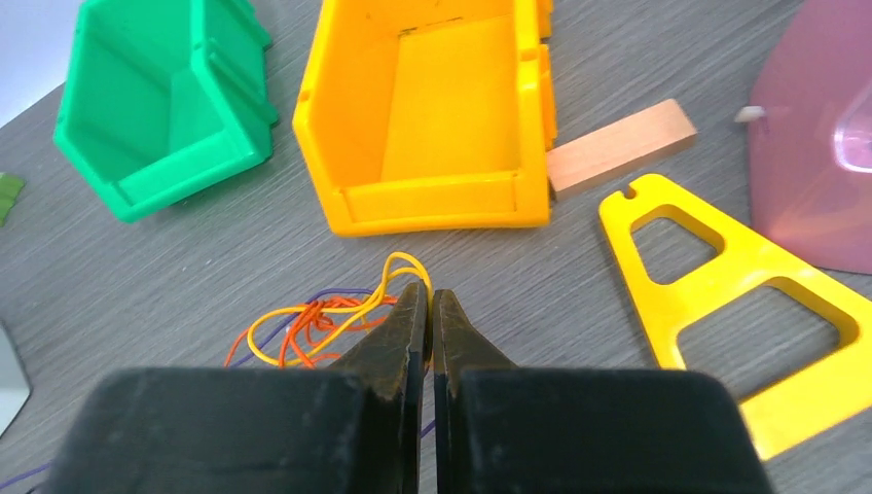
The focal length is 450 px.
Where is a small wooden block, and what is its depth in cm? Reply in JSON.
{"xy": [655, 133], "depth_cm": 22.8}
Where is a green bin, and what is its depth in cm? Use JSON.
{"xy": [168, 115], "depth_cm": 38.0}
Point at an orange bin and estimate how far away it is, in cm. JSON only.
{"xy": [425, 118], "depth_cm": 29.3}
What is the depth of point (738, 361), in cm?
19.0
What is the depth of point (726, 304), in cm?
18.8
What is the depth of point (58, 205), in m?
0.398
